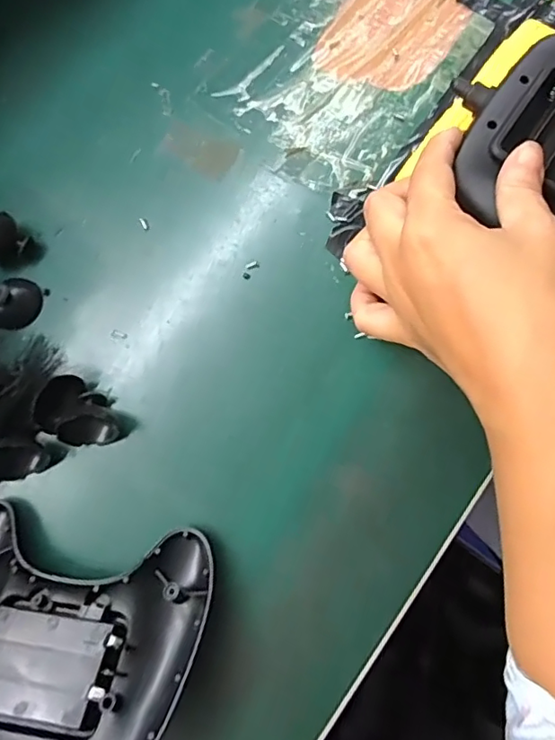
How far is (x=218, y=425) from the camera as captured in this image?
0.283 m

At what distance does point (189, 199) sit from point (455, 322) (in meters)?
0.174

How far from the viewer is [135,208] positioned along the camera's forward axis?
303 millimetres

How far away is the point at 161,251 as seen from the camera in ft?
0.976

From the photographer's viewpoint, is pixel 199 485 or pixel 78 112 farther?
pixel 78 112

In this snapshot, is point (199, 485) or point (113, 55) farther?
point (113, 55)

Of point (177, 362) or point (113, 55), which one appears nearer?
point (177, 362)

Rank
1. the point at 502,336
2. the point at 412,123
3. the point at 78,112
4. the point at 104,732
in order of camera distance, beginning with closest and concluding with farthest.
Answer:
the point at 502,336
the point at 104,732
the point at 412,123
the point at 78,112

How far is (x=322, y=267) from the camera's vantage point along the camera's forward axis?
282 millimetres

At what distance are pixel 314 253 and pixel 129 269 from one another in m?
0.099

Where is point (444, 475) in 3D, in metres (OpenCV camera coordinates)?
(0.079, 0.046, 0.258)

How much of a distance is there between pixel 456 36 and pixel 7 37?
27.8 cm

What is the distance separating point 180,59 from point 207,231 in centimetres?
11.7

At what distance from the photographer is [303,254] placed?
285 millimetres

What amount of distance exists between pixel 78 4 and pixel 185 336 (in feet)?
0.768

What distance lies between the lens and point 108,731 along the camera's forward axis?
250 mm

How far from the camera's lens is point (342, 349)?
27.5cm

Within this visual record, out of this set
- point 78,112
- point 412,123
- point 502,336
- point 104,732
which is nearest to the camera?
point 502,336

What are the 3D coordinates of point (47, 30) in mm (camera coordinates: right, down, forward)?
(-143, -215, 334)

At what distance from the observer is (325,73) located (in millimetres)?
298

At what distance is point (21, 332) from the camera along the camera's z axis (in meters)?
0.303

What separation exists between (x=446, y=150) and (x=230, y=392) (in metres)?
0.155

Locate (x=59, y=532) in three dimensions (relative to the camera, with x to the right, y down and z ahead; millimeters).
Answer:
(-97, 70, 287)
